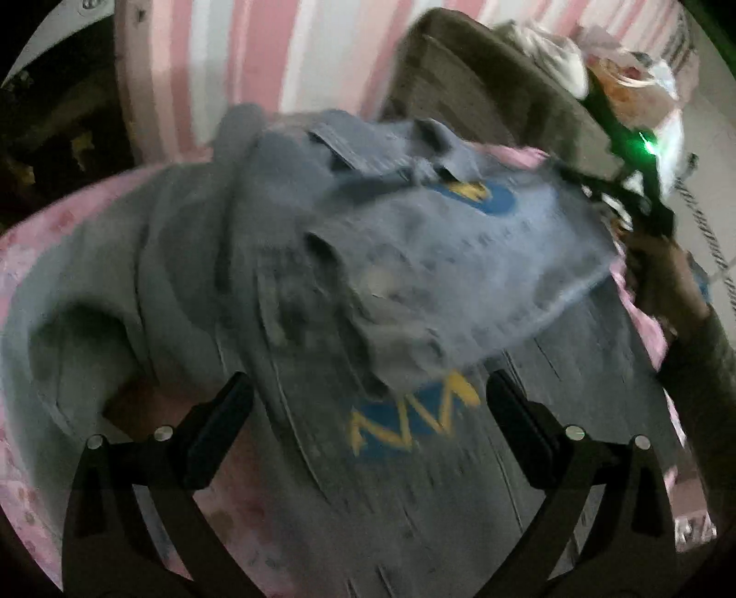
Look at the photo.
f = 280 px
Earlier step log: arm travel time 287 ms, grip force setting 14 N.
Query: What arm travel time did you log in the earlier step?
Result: 287 ms
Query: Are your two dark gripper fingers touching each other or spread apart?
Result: They are spread apart, with a wide gap between them.
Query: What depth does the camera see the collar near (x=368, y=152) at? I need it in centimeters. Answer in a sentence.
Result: It's roughly 21 cm from the lens.
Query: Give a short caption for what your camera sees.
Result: Denim garment being handled on a bed
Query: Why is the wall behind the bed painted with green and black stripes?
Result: The stripes behind the bed are actually pink and white, not green and black.
